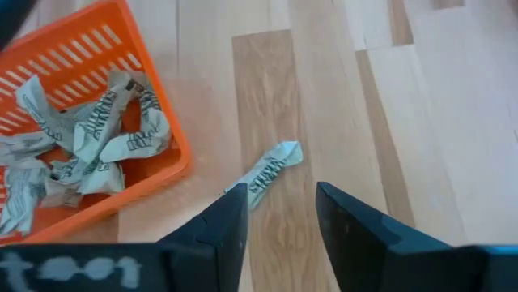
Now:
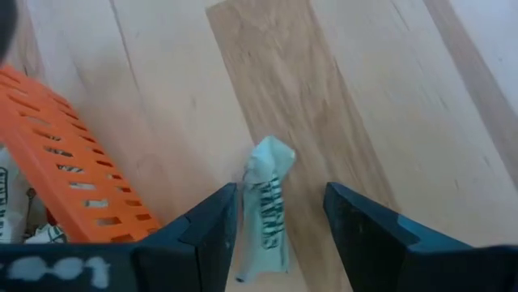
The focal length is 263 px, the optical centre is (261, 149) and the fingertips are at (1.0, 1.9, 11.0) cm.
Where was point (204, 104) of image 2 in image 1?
[216, 90]
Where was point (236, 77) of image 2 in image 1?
[238, 81]
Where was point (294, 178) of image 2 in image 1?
[256, 144]
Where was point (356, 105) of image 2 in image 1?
[302, 113]
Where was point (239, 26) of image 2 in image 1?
[249, 51]
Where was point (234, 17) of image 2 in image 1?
[247, 45]
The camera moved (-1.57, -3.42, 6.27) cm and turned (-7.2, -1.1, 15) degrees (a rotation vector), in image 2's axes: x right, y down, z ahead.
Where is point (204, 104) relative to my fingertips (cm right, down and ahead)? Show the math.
In image 1: (216, 90)
Lens distortion: small
With the camera's turn undone = (216, 90) rotated by (7.2, 1.1, -15) degrees = (201, 68)
Disparity in y = 68 - 104 = -36 px
Pixels from centre = 68 - 149 = -81 px
Depth = (focal length * move down - pixels from centre * move ahead) / disparity = (263 * (-3.42) - (-81) * 6.27) / (-36) = (-899.46 - (-507.87)) / (-36) = -391.59 / (-36) = 10.9 cm
Right of the camera = (x - centre x) * depth / focal length = (204 - 261) * 10.9 / 263 = -2.4 cm
Down from the camera = (y - centre y) * depth / focal length = (104 - 149) * 10.9 / 263 = -1.9 cm
Offset = (right, down, depth) - fingertips = (-2.4, -1.9, 10.9) - (1.0, 1.9, 11.0) = (-3.4, -3.8, -0.1) cm
Would closing now pinch that exact spot? no
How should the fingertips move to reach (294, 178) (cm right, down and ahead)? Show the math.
In image 1: (256, 144)
Lens distortion: small
With the camera's turn undone = (256, 144) rotated by (7.2, 1.1, -15) degrees = (256, 112)
Disparity in y = 112 - 178 = -66 px
Pixels from centre = 112 - 149 = -37 px
Depth = (focal length * move down - pixels from centre * move ahead) / disparity = (263 * (-3.42) - (-37) * 6.27) / (-66) = (-899.46 - (-231.99)) / (-66) = -667.47 / (-66) = 10.1 cm
Right of the camera = (x - centre x) * depth / focal length = (294 - 261) * 10.1 / 263 = 1.3 cm
Down from the camera = (y - centre y) * depth / focal length = (178 - 149) * 10.1 / 263 = 1.1 cm
Offset = (right, down, depth) - fingertips = (1.3, 1.1, 10.1) - (1.0, 1.9, 11.0) = (0.3, -0.8, -0.9) cm
Would closing now pinch that exact spot? maybe
